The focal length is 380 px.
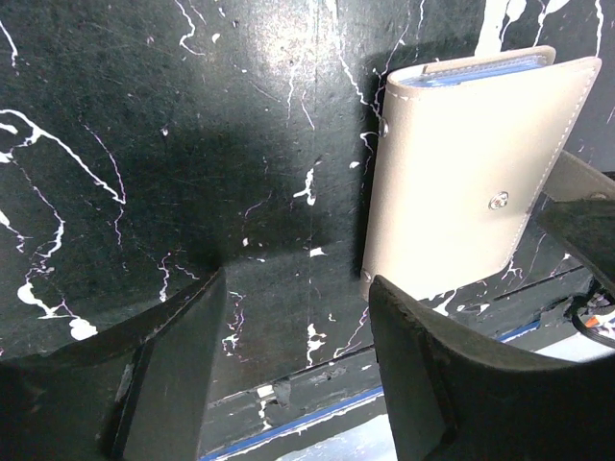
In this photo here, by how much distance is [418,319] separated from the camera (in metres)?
0.095

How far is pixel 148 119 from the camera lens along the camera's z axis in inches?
4.07

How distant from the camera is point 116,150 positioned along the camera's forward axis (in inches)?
4.15

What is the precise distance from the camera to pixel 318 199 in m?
0.145

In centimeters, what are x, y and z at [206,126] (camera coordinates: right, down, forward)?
(-2.8, -3.1, 11.1)

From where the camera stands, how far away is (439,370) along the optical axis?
0.073 m

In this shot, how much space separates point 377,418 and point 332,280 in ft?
0.698

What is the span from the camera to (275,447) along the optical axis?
28.5 centimetres

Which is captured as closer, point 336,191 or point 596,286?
point 336,191

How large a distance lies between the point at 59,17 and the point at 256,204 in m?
0.075

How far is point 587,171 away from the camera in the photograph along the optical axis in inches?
6.07

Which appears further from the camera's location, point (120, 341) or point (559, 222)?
point (559, 222)

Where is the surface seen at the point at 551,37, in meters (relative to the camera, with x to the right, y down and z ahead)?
(0.093, -0.072, 0.138)

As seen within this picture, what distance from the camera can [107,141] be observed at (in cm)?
10.3

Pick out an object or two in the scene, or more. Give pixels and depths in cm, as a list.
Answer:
- card holder (471, 182): 13.9 cm

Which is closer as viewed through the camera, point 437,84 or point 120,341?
point 120,341

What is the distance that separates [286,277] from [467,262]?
8.4 centimetres

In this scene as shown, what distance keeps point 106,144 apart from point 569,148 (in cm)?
20.6
